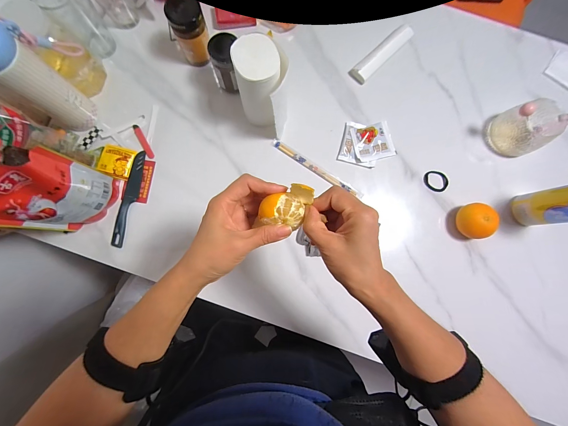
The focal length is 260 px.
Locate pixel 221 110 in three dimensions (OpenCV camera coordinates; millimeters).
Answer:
(-134, -220, 552)

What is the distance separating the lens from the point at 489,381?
0.245m

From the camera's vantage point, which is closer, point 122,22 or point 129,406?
point 129,406

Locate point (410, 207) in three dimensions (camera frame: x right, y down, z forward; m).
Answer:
(0.264, -0.013, 0.540)

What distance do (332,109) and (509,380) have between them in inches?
26.84

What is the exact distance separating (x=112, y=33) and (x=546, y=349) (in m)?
1.111

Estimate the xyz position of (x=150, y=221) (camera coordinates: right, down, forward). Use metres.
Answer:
(-0.271, 0.017, 0.523)

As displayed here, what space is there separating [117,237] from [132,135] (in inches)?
8.40

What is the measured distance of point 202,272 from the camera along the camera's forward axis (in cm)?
24.7

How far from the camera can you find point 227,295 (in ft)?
1.667

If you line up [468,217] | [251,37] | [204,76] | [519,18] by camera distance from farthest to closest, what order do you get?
[519,18]
[204,76]
[468,217]
[251,37]

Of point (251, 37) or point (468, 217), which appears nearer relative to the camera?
point (251, 37)

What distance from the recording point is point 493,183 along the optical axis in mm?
554

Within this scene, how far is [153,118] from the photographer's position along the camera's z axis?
548 mm

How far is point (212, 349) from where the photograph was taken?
48.2 centimetres

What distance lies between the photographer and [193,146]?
0.539 metres

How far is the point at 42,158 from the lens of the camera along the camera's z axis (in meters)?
0.353

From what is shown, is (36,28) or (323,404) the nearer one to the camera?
(323,404)

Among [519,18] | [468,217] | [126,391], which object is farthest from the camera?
[519,18]

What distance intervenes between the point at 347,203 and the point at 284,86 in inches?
15.72

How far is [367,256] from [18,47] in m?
0.555

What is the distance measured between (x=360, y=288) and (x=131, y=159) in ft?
1.687

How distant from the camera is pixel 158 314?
0.240 m
